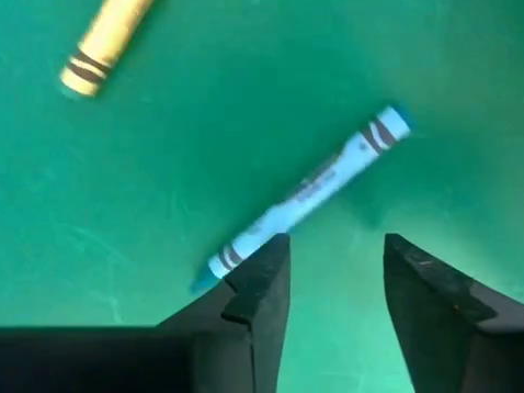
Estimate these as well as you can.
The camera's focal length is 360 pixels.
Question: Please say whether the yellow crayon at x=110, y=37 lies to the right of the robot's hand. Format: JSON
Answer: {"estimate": false}

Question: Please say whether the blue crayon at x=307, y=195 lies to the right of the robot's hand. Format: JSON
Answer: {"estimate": false}

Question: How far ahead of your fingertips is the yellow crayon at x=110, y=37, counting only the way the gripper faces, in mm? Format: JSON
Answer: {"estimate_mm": 11}

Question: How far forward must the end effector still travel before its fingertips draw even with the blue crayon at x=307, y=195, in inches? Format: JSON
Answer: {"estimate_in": 0.4}

